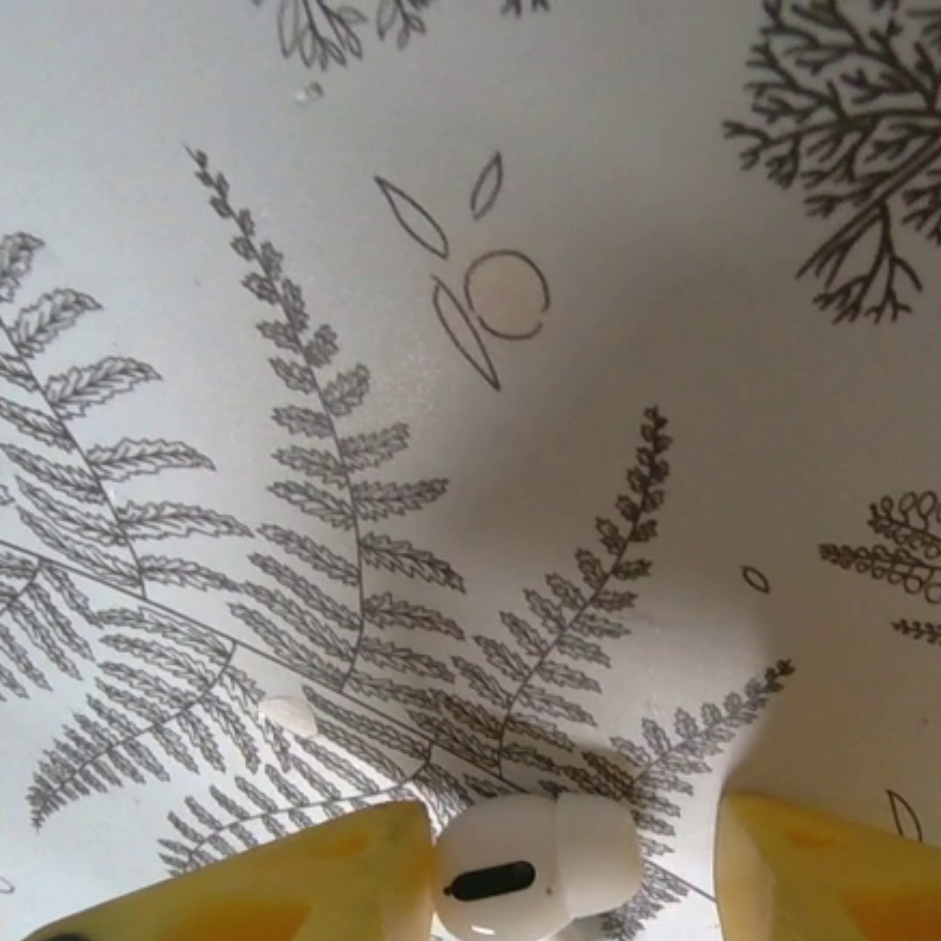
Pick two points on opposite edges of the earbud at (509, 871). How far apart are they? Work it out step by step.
True size ≈ 2.0 cm
Endpoints: (436, 848), (619, 906)
Apparent size = sqrt((619 - 436)^2 + (906 - 848)^2) = 192 px
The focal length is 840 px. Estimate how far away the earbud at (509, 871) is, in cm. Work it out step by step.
Depth = focal length * true size / apparent size = 840 * 2.0 / 192 = 8.8 cm
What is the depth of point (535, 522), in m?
0.08
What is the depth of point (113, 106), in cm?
6.9
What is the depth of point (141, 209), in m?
0.07
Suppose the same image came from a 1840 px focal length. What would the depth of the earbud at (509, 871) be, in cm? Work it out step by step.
Depth = focal length * true size / apparent size = 1840 * 2.0 / 192 = 19.2 cm
